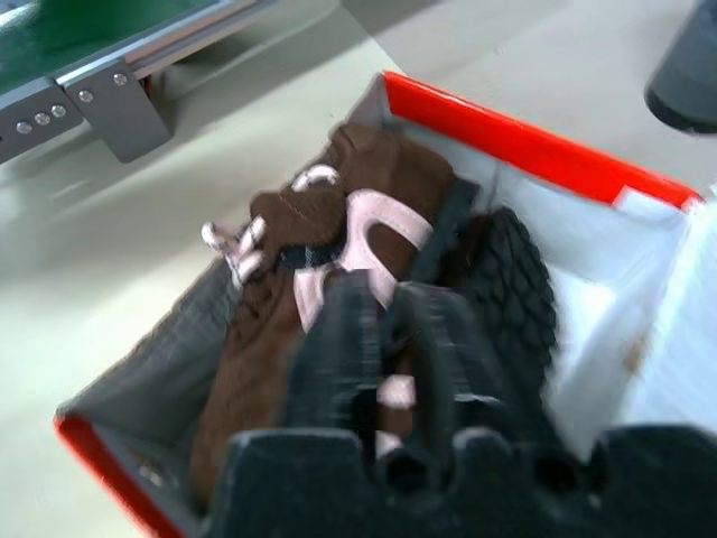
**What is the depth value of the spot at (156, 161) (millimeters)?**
335 mm

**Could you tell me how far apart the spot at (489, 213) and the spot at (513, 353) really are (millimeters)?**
72 mm

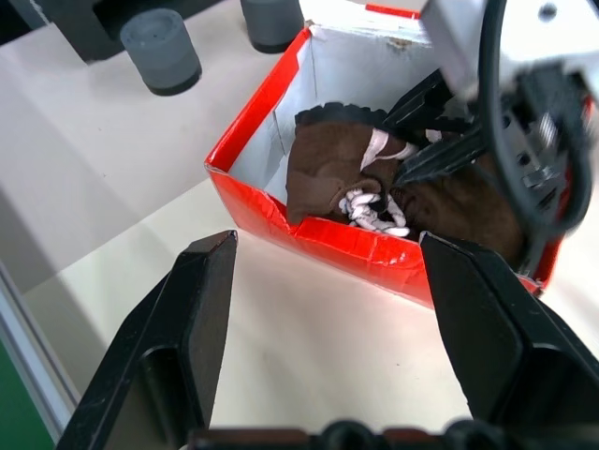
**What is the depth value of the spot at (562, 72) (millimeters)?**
135 mm

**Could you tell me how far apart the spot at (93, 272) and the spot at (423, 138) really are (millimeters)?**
272 mm

